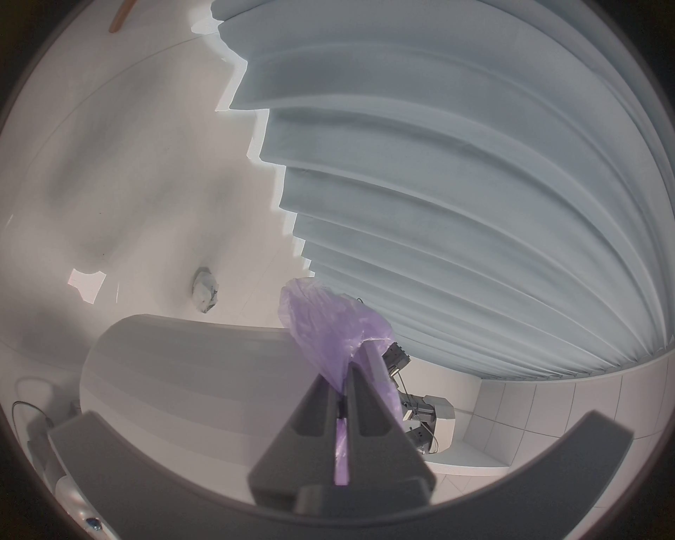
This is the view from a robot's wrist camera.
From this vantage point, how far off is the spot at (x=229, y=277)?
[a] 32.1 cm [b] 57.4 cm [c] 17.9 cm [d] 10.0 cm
b
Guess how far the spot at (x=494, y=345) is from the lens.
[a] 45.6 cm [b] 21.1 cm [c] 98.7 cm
c
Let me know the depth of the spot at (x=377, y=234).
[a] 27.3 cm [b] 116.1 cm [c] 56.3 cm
c
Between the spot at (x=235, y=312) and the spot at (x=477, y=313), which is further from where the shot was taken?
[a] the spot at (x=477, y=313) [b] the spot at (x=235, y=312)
a
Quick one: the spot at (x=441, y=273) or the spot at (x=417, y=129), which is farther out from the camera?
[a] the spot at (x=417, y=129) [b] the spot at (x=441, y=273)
b
